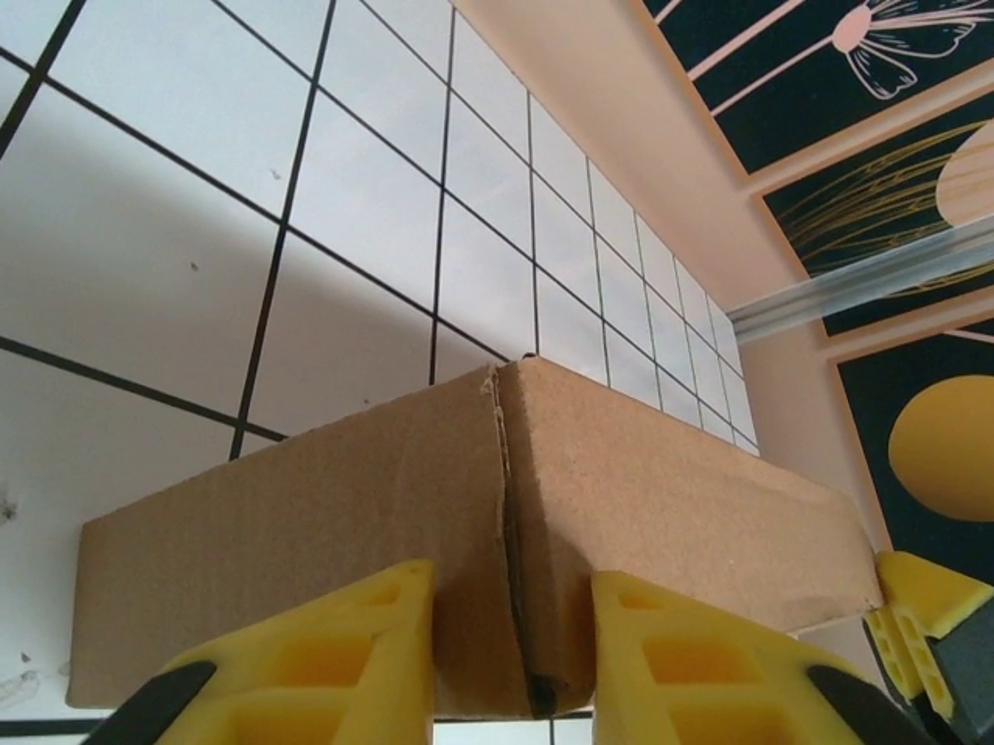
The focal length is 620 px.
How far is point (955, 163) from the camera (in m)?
0.689
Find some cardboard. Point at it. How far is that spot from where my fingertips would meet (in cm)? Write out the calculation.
Where the fingertips would meet: at (503, 599), depth ~ 9.4 cm
Cardboard: at (525, 477), depth ~ 9.7 cm
Ahead = object depth - fingertip depth = 9.7 - 9.4 = 0.3 cm
Right of the fingertips ~ 0.4 cm
Down from the fingertips ~ -1.8 cm
Straight-line distance = sqrt(ahead**2 + right**2 + down**2) = sqrt(0.3**2 + 0.4**2 + (-1.8)**2) = 1.9 cm
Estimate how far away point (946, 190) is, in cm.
72.5
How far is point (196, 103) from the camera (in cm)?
26.3
